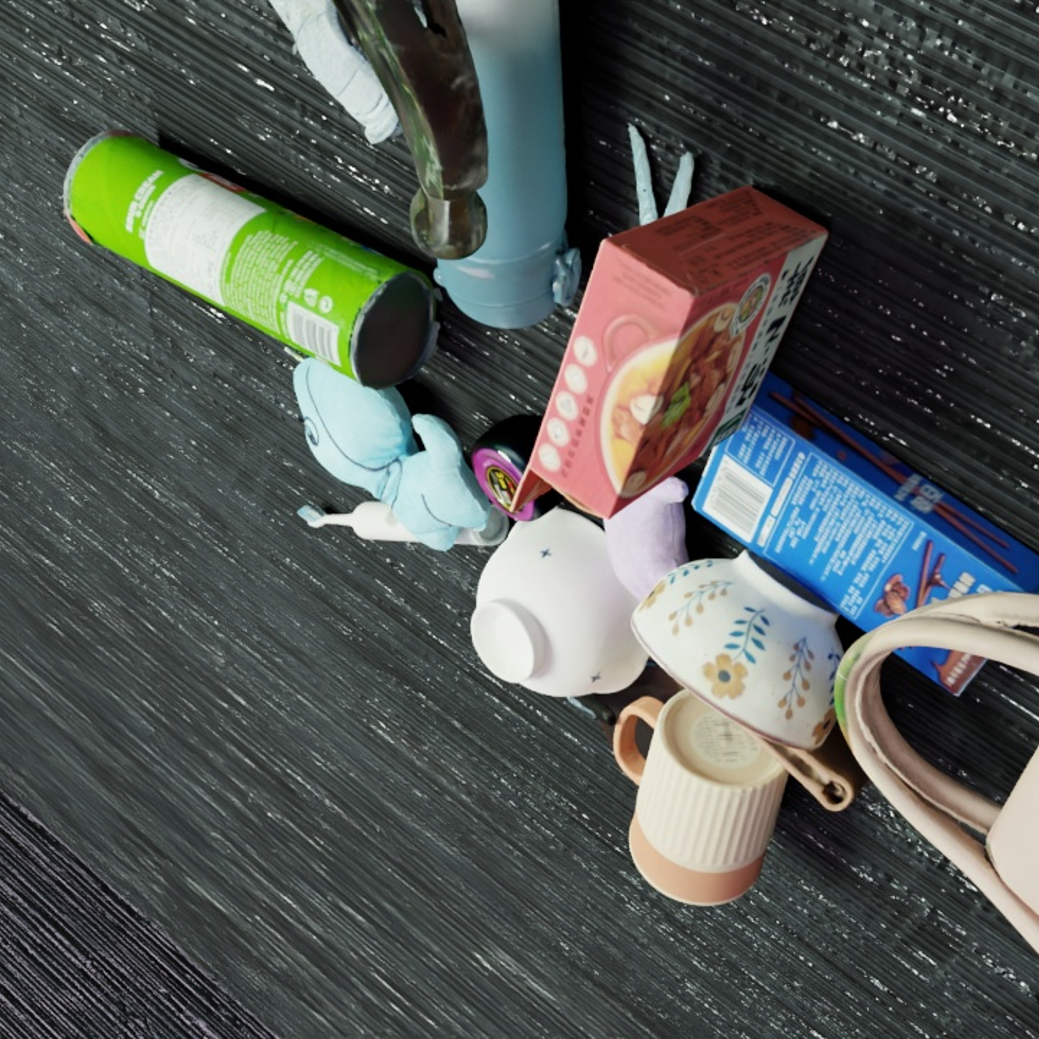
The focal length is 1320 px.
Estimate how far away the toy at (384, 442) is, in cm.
79.5
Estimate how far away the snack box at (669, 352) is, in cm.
52.8
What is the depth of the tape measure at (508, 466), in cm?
73.1
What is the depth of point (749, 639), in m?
0.621
